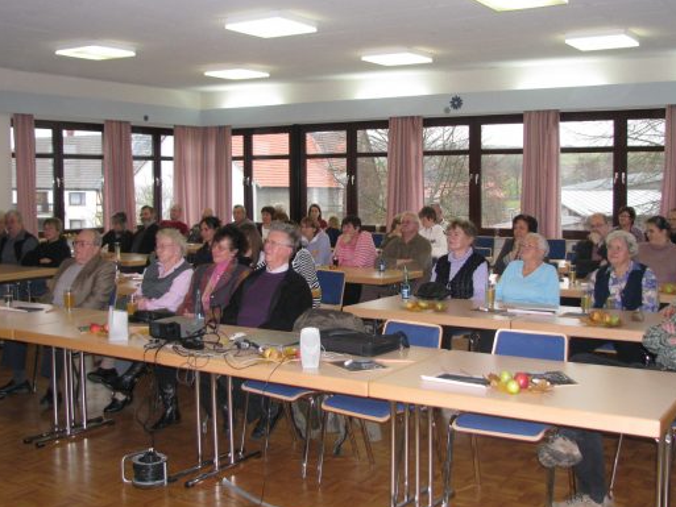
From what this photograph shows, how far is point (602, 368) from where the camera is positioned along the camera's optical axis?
3593 millimetres

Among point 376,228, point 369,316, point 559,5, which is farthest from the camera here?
point 376,228

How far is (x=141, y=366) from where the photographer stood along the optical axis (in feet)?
18.3

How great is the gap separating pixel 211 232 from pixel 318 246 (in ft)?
6.52

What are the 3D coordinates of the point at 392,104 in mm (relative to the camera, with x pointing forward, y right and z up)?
(12211, 813, 2239)

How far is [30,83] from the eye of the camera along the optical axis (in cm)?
1139

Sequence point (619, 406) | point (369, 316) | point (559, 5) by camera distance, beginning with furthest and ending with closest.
point (559, 5)
point (369, 316)
point (619, 406)

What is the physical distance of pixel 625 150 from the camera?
35.9 ft

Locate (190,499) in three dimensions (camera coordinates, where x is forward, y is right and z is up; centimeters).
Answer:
(410, -74, -124)

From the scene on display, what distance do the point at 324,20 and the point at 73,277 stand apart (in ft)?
11.2

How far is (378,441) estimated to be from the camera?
502 cm

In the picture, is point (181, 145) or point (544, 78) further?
point (181, 145)

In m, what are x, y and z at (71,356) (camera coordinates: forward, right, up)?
(5.15, -1.68, -0.65)

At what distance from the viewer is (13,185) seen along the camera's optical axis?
11.5 m

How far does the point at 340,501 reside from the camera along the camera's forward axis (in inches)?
160

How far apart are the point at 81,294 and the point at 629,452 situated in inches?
149

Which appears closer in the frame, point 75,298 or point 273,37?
point 75,298

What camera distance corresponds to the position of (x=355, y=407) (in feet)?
13.1

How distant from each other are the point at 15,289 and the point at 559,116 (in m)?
7.27

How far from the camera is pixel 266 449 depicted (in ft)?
15.5

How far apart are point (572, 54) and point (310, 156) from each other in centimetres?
513

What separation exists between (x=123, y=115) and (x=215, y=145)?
201 cm

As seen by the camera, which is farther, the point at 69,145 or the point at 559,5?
the point at 69,145
